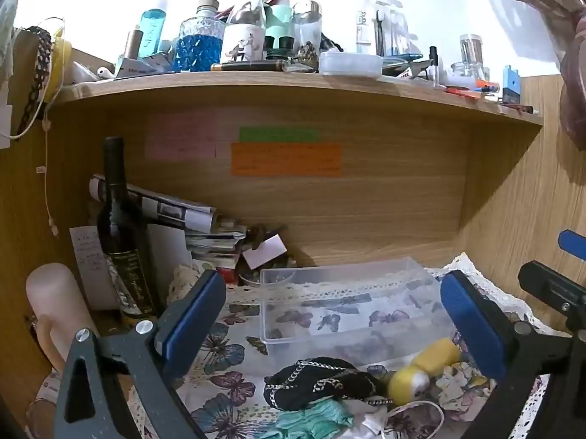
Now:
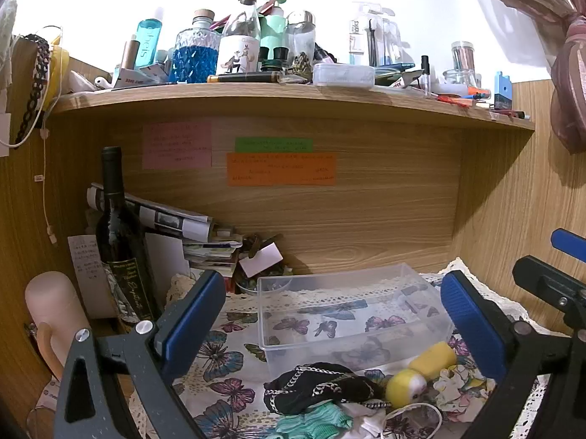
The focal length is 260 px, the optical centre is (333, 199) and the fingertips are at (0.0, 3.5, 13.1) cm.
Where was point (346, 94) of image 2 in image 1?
[352, 83]
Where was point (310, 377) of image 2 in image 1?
[311, 372]
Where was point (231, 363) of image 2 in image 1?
[232, 356]
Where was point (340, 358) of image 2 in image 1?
[343, 353]
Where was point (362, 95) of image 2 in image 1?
[369, 85]
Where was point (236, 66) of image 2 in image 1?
[240, 54]
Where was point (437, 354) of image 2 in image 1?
[441, 350]
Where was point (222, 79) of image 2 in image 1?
[226, 68]
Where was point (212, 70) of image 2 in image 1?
[216, 59]
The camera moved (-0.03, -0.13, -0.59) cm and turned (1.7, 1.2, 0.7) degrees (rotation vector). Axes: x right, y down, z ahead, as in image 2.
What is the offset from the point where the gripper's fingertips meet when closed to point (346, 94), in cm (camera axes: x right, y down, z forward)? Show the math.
Same point in image 1: (352, 83)
Lens distortion: small
Without the rotation = (352, 83) rotated by (-1.7, -1.2, -0.7) degrees = (345, 92)
Parallax in y = 92 - 94 = -2 px, too small to triangulate
Depth by eye ≈ 26.1 cm
Right of the camera ≈ 1.4 cm
Down from the camera ≈ -11.3 cm
From the fingertips = (right, down, depth) - fingertips = (1.4, -11.3, 26.1) - (0.0, 3.5, 13.1) = (1.4, -14.8, 13.0) cm
If I closed now, would that point be between the fingertips? no
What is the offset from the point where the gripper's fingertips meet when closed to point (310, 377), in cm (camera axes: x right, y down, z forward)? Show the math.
Same point in image 1: (311, 372)
Lens distortion: too large to triangulate
Depth by eye ≈ 21.2 cm
Right of the camera ≈ -2.3 cm
Down from the camera ≈ 17.5 cm
From the fingertips = (right, down, depth) - fingertips = (-2.3, 17.5, 21.2) - (0.0, 3.5, 13.1) = (-2.3, 14.0, 8.1) cm
If I closed now, would that point be between the fingertips? no
